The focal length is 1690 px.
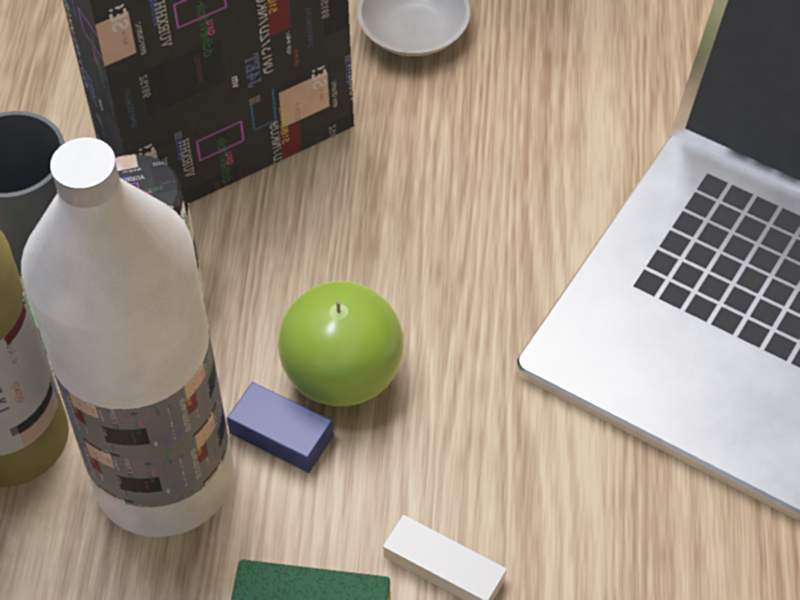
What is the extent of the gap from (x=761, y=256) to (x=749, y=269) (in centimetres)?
1.4

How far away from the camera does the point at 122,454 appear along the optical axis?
3.105 ft

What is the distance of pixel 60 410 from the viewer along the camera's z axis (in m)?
1.049

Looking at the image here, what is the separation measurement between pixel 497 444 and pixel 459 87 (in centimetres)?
29.7

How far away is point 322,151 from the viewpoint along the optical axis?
1.200 meters

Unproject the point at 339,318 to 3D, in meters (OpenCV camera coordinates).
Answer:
(-0.037, 0.011, 1.033)

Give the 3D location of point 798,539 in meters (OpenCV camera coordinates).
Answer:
(0.243, 0.146, 1.029)

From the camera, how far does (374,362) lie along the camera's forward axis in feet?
3.396

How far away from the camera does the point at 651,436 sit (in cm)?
105.7

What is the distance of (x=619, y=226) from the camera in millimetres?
1146

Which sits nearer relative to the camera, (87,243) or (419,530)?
(87,243)

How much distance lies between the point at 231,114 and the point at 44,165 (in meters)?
0.135

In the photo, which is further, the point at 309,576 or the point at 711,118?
the point at 711,118

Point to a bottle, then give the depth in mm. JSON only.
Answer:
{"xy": [129, 345], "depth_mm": 854}

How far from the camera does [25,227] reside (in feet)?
3.596

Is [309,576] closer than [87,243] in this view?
No

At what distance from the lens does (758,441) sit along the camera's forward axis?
41.46 inches

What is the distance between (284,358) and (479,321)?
14.4cm
